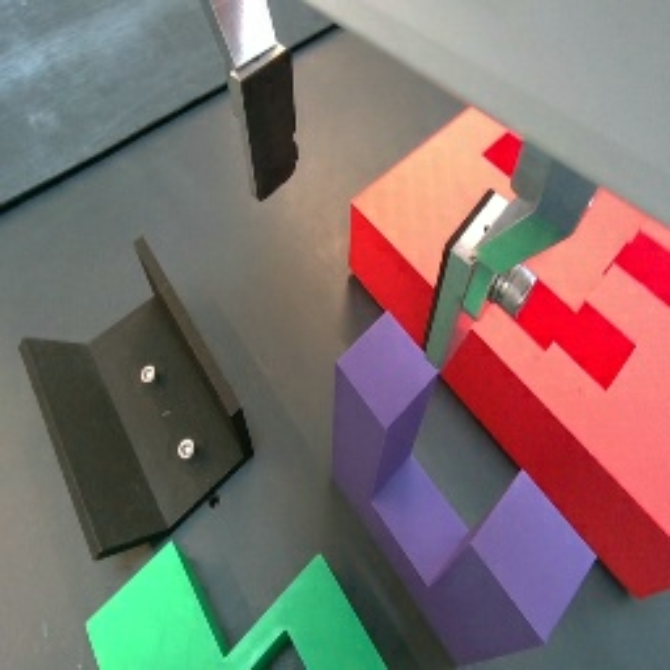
Depth comparison of pixel column 401, row 341 and pixel column 286, row 417: the farther is pixel column 286, row 417.
Depth comparison of pixel column 79, row 87 and pixel column 409, row 440: the farther is pixel column 79, row 87.
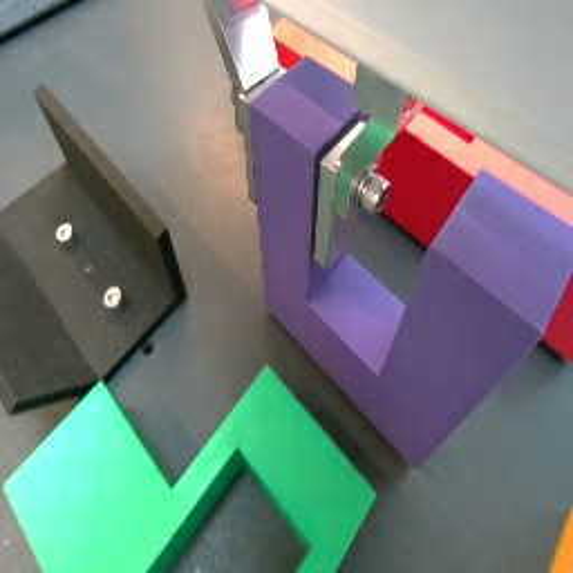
Depth comparison of pixel column 258, row 522 and pixel column 74, row 498: the farther is pixel column 258, row 522.
Depth comparison of pixel column 569, row 428 and pixel column 265, row 43: the farther is pixel column 569, row 428.
